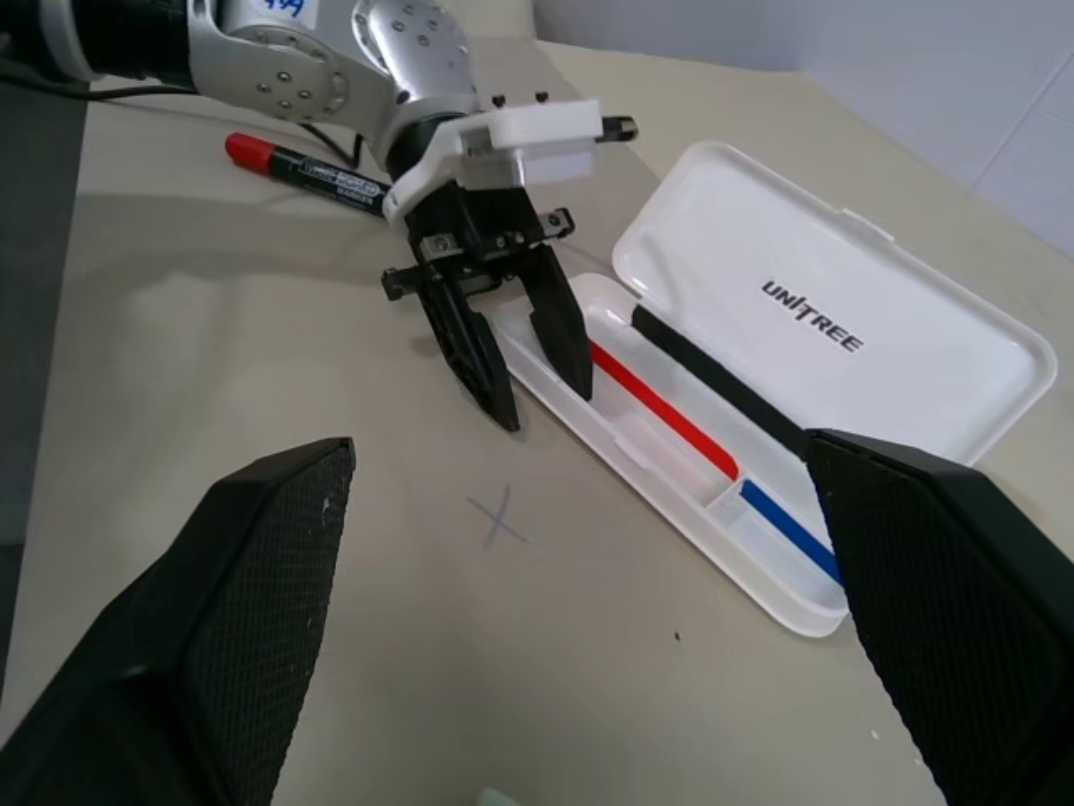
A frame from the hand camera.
> If this photo were rotated 90 degrees counterclockwise, would the red marker at pixel (255, 155) be below or above the lid at pixel (799, 294)? Answer in JSON.
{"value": "below"}
> To set a sponge in the opposite half of the image from the lid at pixel (799, 294), should the robot put it in the left or right half? Answer in JSON.
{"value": "left"}
